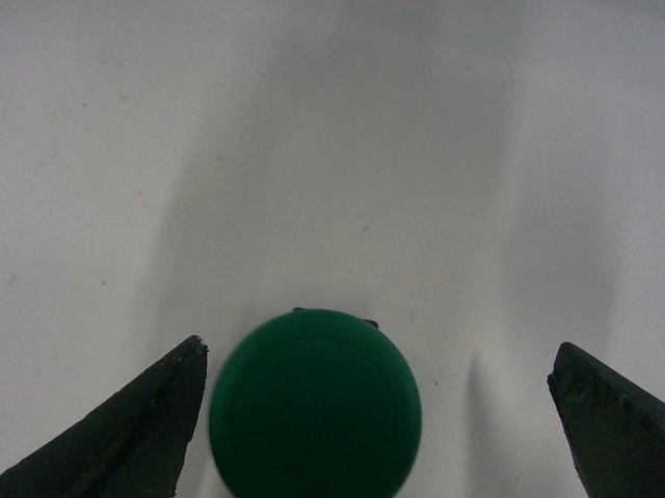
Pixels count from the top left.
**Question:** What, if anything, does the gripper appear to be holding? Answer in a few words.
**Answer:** Nothing

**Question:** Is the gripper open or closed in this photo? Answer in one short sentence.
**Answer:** The gripper is open.

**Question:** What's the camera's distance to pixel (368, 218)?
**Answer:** 15.9 centimetres

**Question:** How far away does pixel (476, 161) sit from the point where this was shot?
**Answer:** 16.5 centimetres

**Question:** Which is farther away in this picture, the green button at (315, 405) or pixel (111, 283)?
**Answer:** Pixel (111, 283)

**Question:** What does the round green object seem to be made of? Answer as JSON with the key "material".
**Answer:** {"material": "plastic"}

